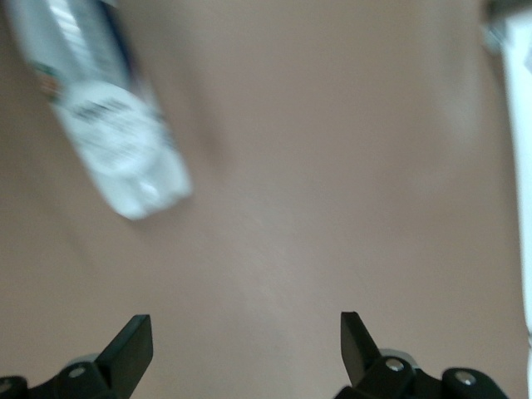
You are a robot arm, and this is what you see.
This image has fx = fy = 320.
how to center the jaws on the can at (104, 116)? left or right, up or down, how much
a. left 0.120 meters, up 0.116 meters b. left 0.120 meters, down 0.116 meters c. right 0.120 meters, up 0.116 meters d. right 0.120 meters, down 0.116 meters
a
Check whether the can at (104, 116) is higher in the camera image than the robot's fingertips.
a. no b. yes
b
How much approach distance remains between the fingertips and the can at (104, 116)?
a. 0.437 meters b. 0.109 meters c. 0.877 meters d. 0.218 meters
b
